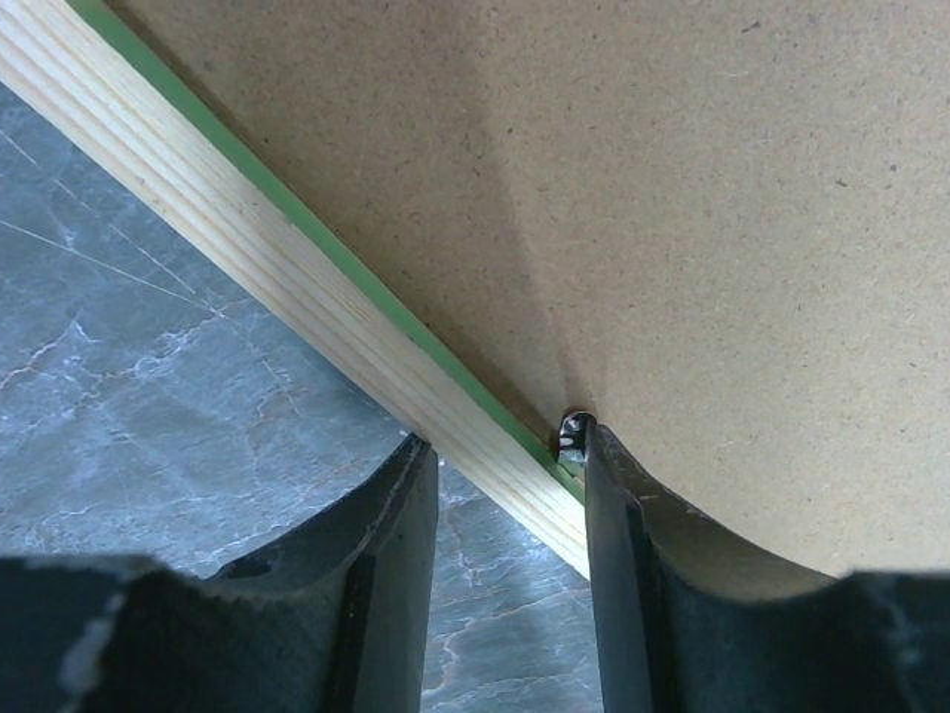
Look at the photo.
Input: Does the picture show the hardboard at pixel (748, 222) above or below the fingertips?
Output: above
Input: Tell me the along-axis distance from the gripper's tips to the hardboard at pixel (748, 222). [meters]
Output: about 0.015 m
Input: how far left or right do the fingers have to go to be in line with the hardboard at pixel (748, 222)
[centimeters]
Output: 4.5 cm right
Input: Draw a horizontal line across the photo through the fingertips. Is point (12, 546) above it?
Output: no
